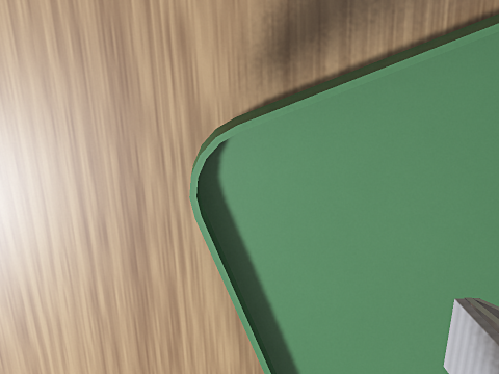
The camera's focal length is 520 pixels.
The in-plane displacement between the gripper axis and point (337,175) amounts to 0.05 meters right and 0.01 meters up.
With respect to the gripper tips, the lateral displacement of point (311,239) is 0.04 meters right.
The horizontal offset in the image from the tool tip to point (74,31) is 0.05 meters left.
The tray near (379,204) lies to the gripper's right.
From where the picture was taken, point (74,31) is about 0.19 meters away.
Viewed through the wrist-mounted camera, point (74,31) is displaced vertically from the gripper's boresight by 0.06 meters up.
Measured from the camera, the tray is 0.20 meters away.
